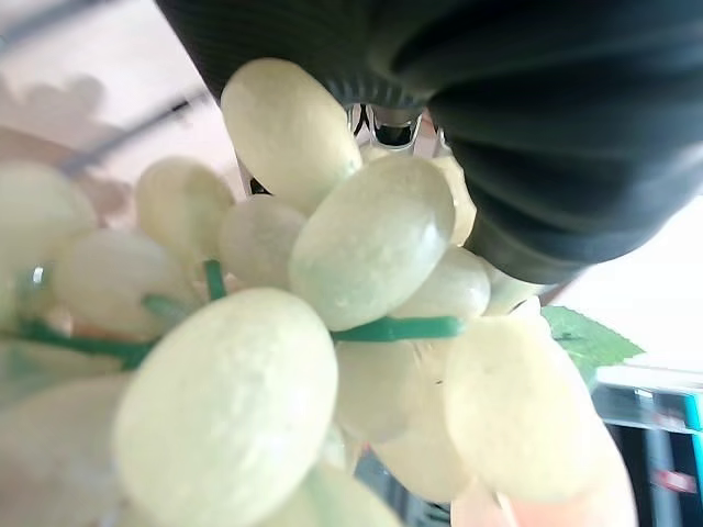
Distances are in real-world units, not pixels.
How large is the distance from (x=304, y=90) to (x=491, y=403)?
0.073m

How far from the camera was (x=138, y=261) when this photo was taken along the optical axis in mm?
75

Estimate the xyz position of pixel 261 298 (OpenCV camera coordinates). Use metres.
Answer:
(-0.017, 0.003, 0.061)

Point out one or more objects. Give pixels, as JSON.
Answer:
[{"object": "grapes", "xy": [363, 251]}]

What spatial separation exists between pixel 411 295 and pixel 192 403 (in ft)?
0.157

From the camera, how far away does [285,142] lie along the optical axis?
0.221ft

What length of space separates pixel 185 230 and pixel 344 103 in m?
0.047

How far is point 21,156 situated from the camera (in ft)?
0.657

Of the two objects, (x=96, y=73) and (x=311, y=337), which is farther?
(x=96, y=73)

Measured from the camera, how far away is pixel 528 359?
0.240 ft

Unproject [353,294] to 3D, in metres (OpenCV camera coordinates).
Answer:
(-0.001, 0.002, 0.065)

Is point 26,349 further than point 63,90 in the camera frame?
No

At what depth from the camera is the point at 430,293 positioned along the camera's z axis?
0.078m

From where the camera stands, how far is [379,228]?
62 mm

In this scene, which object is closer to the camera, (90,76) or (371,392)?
(371,392)

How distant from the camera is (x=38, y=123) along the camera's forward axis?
19.6 centimetres

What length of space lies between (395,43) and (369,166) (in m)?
0.020

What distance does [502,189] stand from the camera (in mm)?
56
